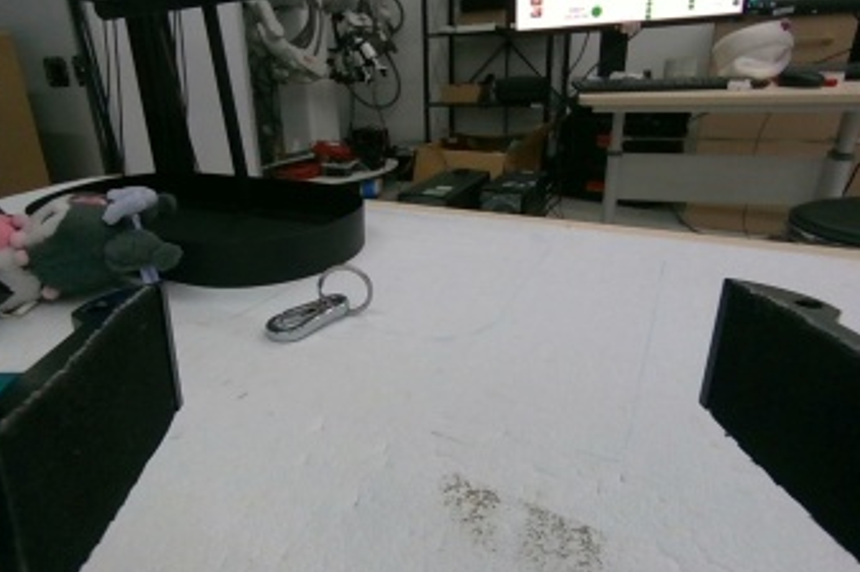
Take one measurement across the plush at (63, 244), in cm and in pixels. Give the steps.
True span: about 5.7 cm
Opposite edges: (53, 200), (76, 294)
Apparent span = sqrt((76 - 53)^2 + (294 - 200)^2) = 97 px
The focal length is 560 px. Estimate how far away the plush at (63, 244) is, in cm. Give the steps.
Distance from the camera = focal length * true span / apparent span = 560 * 5.7 / 97 = 32.9 cm
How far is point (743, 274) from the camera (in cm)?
32.3
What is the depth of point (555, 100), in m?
2.926
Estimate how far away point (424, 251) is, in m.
0.390
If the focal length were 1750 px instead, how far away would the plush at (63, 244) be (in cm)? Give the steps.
Distance from the camera = focal length * true span / apparent span = 1750 * 5.7 / 97 = 102.8 cm
